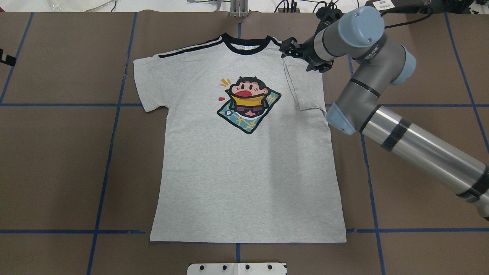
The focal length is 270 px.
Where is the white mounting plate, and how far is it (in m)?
(261, 268), 0.711 m
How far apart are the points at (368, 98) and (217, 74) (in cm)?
52.9
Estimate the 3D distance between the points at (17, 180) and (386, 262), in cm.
109.0
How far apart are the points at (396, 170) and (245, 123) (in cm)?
49.1
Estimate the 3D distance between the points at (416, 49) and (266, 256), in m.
0.904
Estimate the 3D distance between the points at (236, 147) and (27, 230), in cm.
63.4
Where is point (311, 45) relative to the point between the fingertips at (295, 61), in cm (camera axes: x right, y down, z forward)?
0.7, 0.7, -16.3
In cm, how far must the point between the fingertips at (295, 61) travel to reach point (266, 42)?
20.9
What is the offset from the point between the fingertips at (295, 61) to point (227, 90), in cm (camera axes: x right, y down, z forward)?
-21.8, 7.5, 8.7
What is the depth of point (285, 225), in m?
0.763
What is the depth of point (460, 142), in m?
0.861
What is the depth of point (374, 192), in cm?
79.9
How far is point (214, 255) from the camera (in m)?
0.734
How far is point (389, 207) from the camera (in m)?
0.789
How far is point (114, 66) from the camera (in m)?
0.943
